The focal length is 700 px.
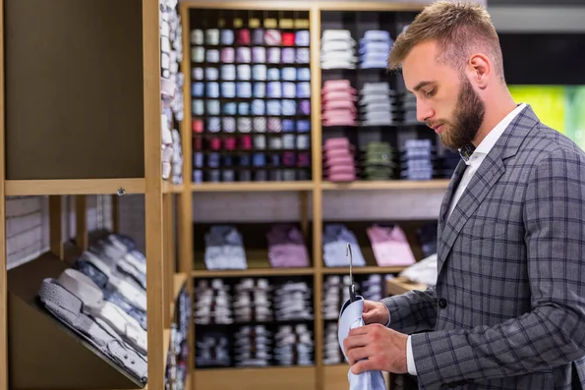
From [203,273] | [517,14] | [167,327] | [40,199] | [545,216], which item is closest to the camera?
[545,216]

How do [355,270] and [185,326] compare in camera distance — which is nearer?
[185,326]

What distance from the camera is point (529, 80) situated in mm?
6284

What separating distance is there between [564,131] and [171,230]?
4.55m

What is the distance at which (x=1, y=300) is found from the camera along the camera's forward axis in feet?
7.31

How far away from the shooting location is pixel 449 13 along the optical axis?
1676 mm

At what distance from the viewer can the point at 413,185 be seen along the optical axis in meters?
5.40

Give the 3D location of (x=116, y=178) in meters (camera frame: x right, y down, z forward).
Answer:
(-0.56, -0.05, 2.23)

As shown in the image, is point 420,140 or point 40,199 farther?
point 420,140

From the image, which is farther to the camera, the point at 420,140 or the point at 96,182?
the point at 420,140

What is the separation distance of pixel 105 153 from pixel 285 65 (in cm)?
337

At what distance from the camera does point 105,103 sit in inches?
87.7

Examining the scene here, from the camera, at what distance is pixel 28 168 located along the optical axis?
2.23 m

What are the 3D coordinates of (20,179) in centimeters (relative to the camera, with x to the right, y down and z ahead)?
(-87, -5, 223)

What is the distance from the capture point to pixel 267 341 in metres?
5.44

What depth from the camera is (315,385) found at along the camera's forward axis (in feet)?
17.7

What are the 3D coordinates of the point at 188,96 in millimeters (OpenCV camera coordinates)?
(-789, -744, 5269)

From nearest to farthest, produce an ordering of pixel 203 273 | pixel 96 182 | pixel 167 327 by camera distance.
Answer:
pixel 96 182
pixel 167 327
pixel 203 273

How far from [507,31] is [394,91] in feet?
4.94

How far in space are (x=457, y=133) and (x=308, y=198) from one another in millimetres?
4264

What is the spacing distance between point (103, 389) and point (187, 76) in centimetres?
340

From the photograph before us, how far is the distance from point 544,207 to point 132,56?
1375 millimetres

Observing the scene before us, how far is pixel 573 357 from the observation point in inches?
57.5
